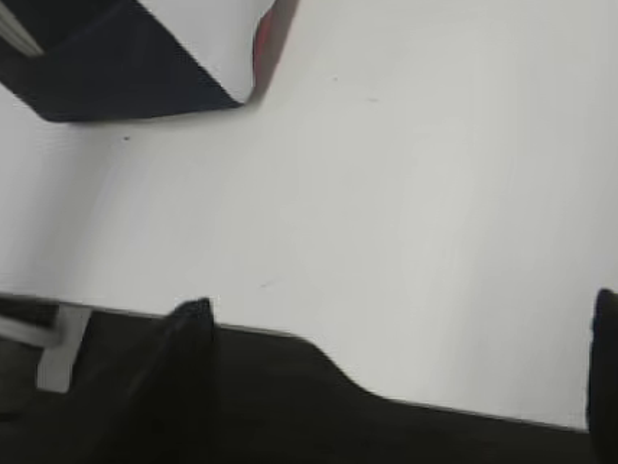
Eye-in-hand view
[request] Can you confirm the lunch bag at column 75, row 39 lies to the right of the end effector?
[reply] no
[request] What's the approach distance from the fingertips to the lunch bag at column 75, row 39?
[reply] 26.4 centimetres
